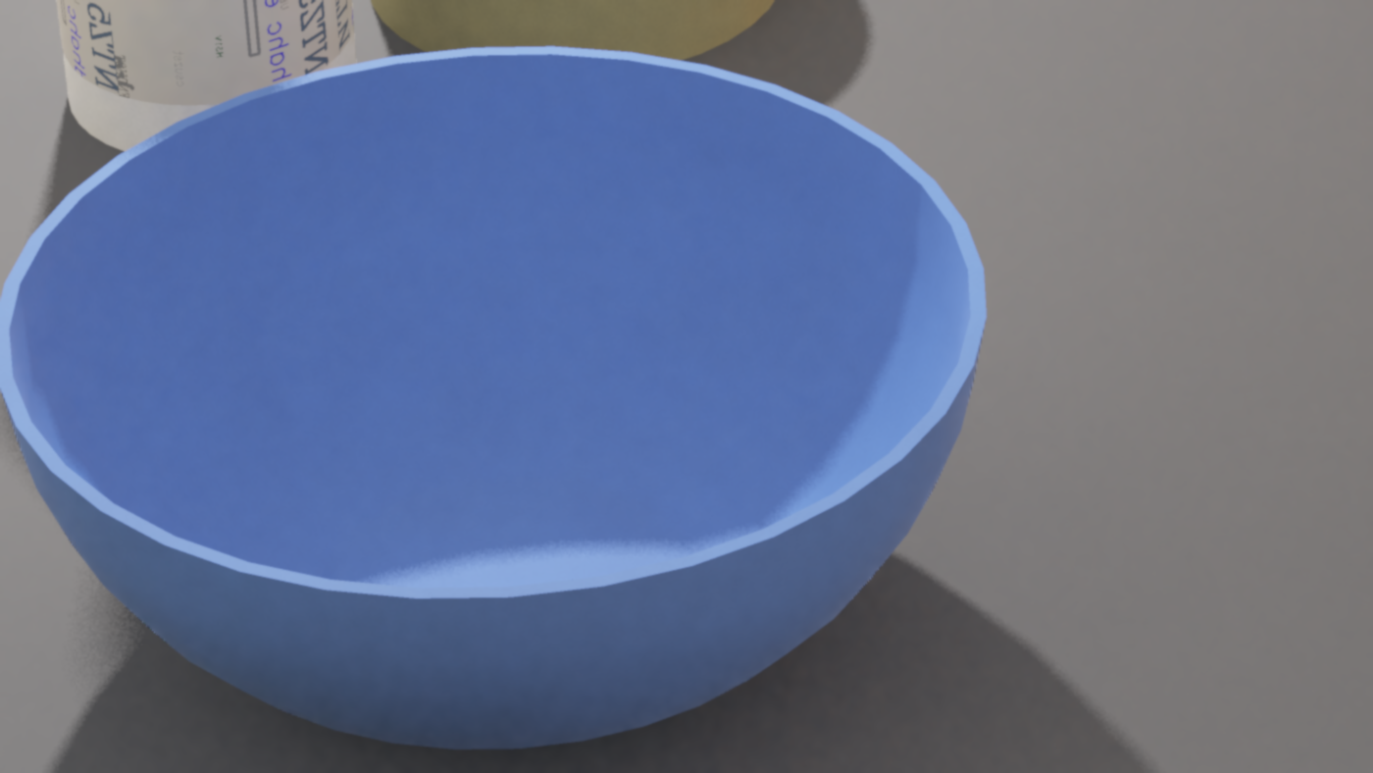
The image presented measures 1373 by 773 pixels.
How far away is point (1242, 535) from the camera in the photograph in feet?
3.238

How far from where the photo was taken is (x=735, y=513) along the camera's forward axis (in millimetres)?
986

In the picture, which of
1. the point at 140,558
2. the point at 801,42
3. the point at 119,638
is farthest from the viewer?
the point at 801,42

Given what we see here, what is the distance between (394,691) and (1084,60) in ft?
1.078

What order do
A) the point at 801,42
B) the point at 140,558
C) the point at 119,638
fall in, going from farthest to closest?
the point at 801,42 → the point at 119,638 → the point at 140,558

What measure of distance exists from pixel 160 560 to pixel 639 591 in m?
0.087

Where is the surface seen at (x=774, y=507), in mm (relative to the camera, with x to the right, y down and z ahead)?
(18, 24, 982)

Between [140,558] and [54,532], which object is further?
[54,532]

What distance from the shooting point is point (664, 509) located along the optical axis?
99.2cm

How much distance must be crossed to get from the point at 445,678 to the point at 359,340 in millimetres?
156

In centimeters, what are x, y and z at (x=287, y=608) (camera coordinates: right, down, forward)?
(-7.1, 3.9, 86.7)

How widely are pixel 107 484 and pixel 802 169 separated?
0.155m

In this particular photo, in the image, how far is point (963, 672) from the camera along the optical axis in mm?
953

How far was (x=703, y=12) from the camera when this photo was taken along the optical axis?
1.144m

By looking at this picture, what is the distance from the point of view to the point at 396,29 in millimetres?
1160

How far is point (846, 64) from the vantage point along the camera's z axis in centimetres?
114.4

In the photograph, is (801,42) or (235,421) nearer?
(235,421)

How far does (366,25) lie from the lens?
1.165 meters

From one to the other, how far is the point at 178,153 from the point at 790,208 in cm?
12.5

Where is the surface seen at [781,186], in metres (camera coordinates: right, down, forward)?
(0.019, -0.041, 0.999)

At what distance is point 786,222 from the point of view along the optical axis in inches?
39.34

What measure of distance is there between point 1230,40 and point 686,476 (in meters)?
0.220
